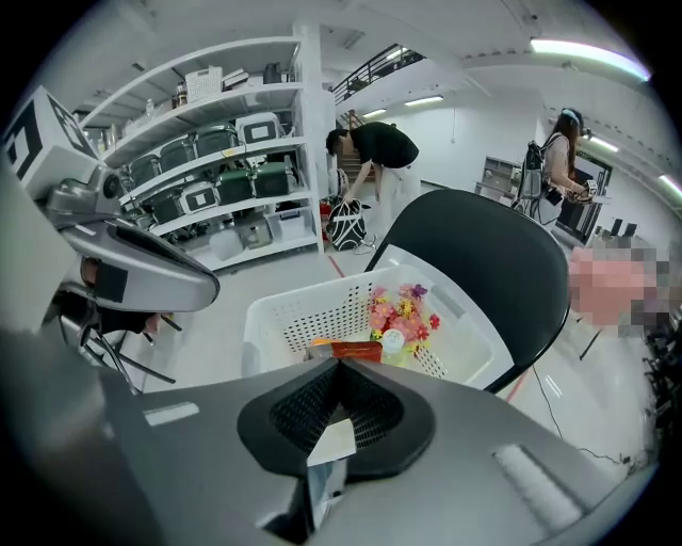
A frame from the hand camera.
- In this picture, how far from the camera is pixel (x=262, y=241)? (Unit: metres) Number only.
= 1.371
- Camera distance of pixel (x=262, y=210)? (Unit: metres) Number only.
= 1.325
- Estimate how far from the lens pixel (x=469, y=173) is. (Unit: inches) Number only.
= 103.6
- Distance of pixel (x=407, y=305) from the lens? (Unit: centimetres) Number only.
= 28.9
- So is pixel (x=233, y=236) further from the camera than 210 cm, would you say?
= No.
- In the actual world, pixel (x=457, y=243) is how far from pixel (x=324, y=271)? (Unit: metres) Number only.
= 1.176
